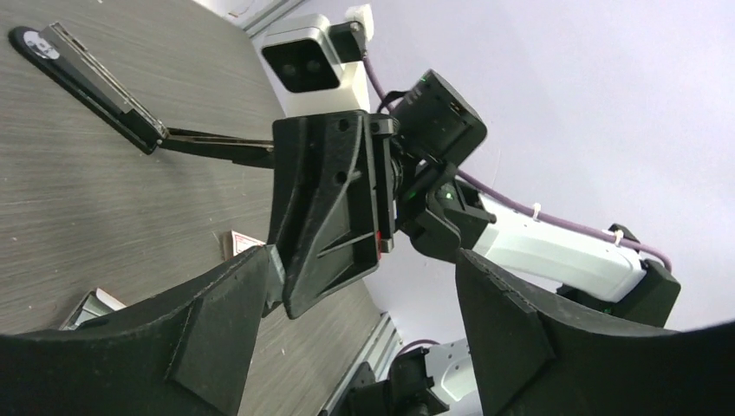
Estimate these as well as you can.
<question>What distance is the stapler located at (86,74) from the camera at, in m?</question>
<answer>about 0.367 meters</answer>
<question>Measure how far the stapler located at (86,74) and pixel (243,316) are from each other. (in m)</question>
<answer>about 0.384 meters</answer>
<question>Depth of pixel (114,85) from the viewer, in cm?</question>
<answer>about 38.6 centimeters</answer>
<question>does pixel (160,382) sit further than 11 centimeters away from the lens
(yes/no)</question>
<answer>no</answer>
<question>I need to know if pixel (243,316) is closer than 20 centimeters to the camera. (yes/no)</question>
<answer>yes</answer>
